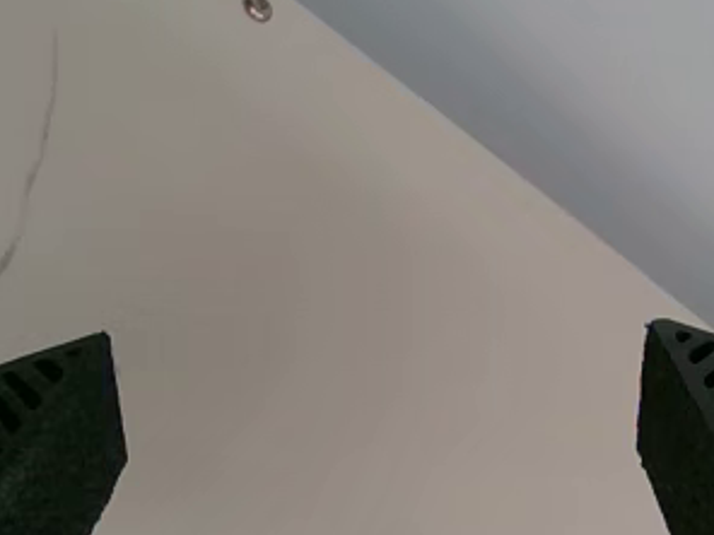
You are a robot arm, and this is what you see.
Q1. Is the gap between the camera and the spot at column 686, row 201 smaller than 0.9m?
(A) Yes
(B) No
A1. (A) Yes

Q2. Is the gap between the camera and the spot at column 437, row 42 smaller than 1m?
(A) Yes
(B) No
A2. (A) Yes

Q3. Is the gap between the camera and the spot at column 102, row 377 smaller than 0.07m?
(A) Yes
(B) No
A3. (B) No

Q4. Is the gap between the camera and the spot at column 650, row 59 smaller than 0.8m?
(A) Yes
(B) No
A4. (A) Yes

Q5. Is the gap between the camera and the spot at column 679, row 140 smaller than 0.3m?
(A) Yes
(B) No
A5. (B) No

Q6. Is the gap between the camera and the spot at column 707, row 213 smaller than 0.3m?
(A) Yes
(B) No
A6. (B) No

